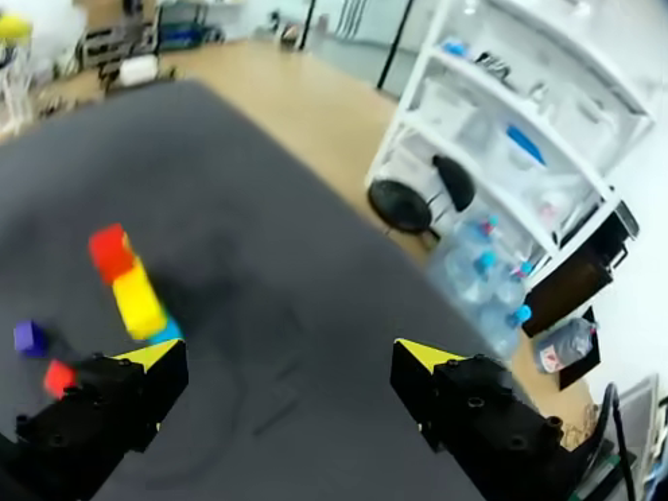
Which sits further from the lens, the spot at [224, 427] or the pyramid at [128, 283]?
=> The spot at [224, 427].
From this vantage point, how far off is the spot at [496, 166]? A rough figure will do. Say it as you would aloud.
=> Forty-four inches.
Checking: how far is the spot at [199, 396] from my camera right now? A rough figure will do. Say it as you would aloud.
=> Nine inches.
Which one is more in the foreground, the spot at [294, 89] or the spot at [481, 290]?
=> The spot at [481, 290].
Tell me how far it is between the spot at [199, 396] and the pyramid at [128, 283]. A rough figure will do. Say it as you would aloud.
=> Five inches.
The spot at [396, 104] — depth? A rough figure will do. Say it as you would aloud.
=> One hundred twenty inches.
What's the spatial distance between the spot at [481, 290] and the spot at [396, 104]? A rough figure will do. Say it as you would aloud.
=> One hundred nine inches.
